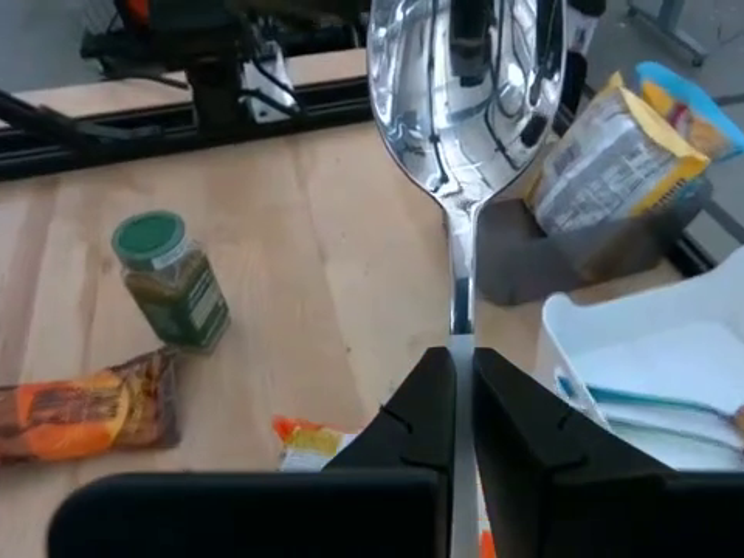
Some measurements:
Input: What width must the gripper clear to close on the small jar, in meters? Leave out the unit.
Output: 0.053
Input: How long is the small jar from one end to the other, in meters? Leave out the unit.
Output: 0.111
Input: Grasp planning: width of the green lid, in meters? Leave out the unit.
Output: 0.043
